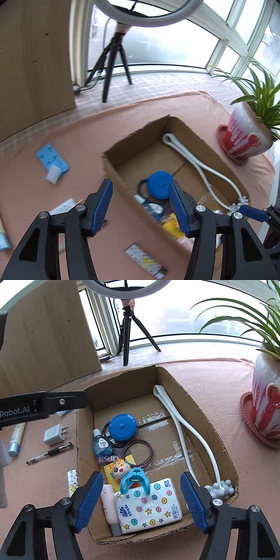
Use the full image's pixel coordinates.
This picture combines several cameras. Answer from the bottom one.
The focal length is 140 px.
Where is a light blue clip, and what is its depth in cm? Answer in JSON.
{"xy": [135, 481], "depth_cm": 15.7}
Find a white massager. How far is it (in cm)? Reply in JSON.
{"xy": [182, 438], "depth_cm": 19.8}
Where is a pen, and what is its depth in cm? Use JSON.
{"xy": [50, 453], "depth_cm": 23.8}
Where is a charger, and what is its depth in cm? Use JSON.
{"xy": [54, 435], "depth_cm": 24.0}
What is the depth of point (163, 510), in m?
0.139
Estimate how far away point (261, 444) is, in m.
0.183
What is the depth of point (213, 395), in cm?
25.7
